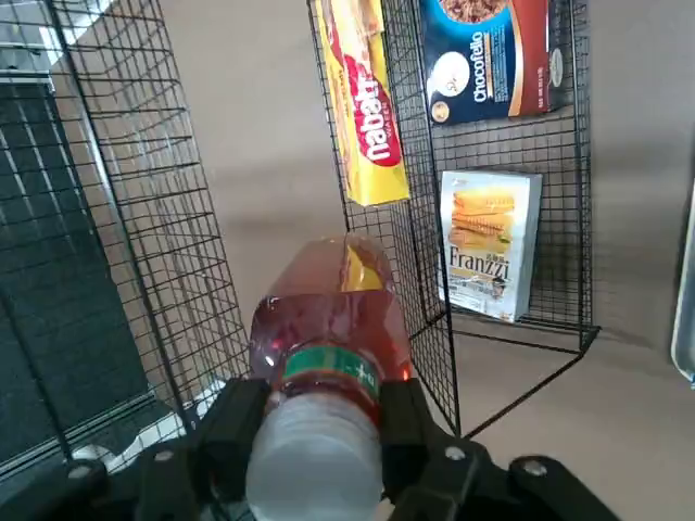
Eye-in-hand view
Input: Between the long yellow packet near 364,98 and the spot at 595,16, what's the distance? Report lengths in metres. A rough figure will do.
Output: Estimated: 0.24 m.
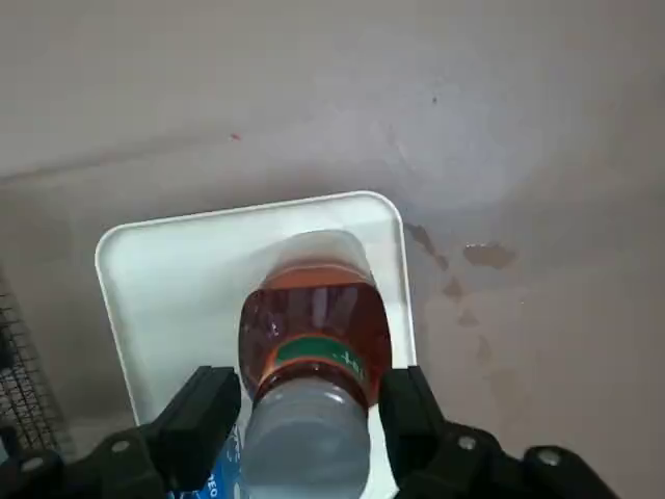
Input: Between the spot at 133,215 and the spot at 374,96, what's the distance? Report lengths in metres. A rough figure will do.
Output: Estimated: 0.23 m.
